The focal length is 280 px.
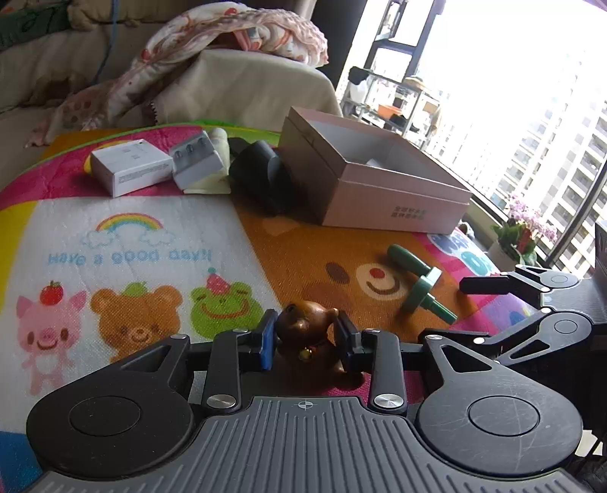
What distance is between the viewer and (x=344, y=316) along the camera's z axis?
5.20 inches

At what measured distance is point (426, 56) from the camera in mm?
2094

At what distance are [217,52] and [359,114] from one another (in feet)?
8.993

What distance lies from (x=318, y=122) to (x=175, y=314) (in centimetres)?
34.6

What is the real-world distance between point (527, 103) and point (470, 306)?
96.01 inches

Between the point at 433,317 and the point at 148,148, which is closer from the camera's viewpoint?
the point at 433,317

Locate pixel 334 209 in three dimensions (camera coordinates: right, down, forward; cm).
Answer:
(2.8, -3.8, 26.1)

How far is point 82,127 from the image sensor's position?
13.94 inches

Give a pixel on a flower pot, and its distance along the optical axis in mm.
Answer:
(520, 235), 1332 mm

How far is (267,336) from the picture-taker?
4.39 inches

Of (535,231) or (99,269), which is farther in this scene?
(535,231)

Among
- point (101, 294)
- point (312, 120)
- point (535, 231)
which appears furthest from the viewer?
point (535, 231)

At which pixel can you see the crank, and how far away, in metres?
[417,284], 0.198 metres

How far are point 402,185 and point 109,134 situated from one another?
40.4 centimetres

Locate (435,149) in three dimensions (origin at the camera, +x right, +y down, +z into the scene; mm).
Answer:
(1209, -927, 2287)

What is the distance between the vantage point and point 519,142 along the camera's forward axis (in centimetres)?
169.8

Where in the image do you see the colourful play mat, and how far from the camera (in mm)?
[152, 243], 188 mm

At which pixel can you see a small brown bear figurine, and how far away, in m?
[305,322], 0.125 m

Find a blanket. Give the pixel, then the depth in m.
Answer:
[278, 36], 0.417 m

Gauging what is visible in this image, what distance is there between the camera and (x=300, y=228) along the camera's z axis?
26.0cm

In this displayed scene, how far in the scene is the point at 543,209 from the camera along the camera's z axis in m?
1.545

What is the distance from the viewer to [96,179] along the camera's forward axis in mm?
221

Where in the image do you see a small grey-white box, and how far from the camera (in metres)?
[195, 159], 0.251 metres
